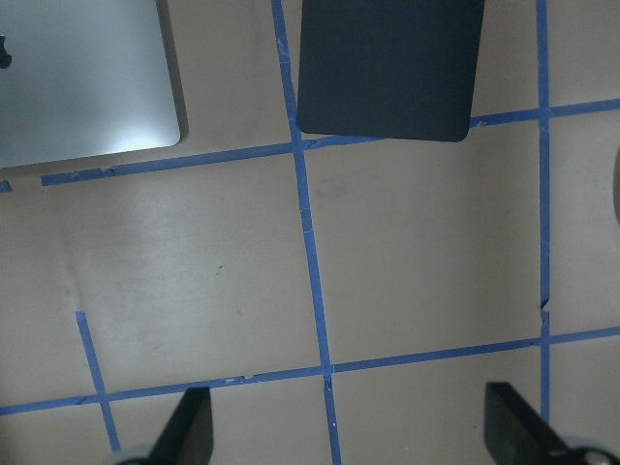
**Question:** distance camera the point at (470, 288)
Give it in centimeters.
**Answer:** Depth: 46.7 centimeters.

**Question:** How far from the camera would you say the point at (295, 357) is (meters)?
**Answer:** Approximately 0.481 meters.

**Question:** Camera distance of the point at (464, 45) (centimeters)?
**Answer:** Its depth is about 41.2 centimeters.

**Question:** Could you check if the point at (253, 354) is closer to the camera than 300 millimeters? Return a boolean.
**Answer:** False

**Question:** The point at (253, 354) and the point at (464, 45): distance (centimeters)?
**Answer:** Straight line: 36.8 centimeters.

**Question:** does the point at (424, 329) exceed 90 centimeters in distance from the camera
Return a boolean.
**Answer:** False

